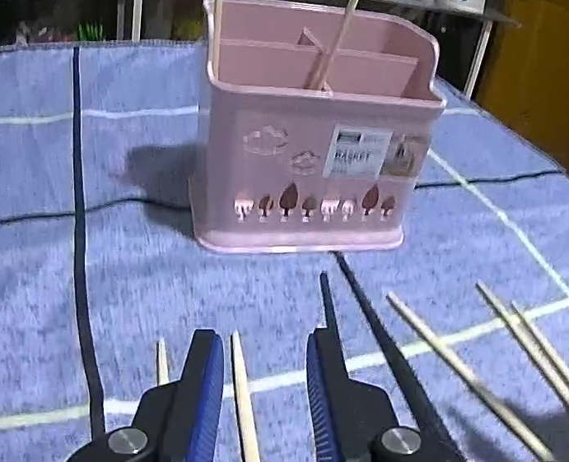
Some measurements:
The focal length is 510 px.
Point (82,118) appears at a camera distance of 0.425 m.
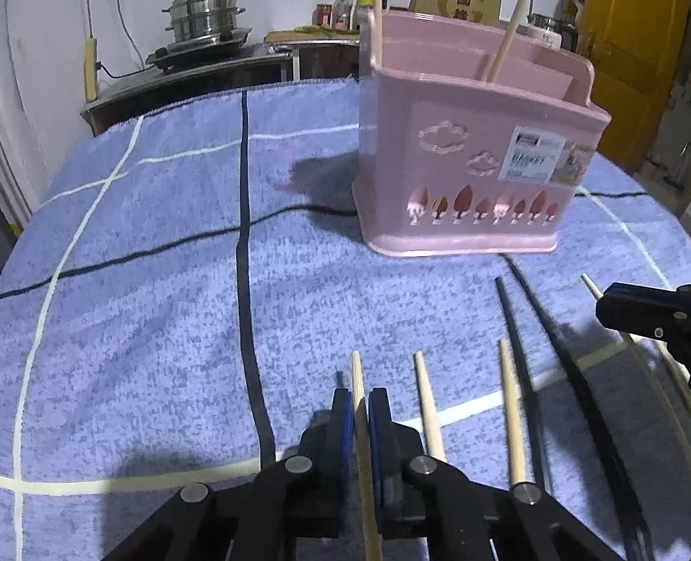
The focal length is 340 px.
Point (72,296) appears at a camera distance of 0.178 m.
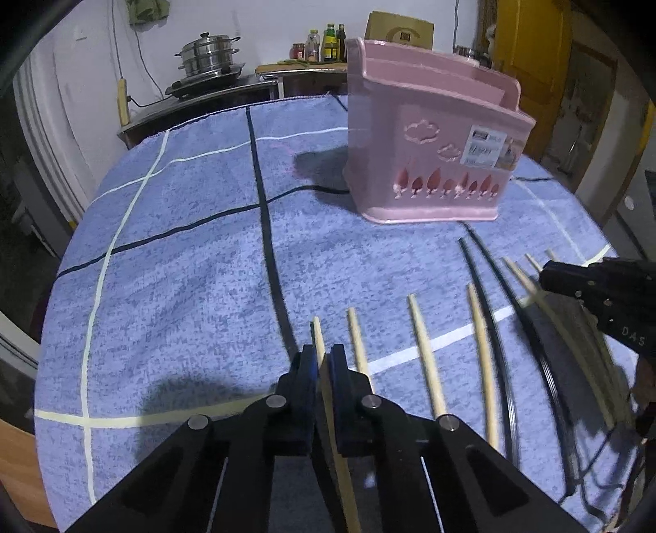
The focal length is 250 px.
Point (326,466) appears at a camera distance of 0.098 m.
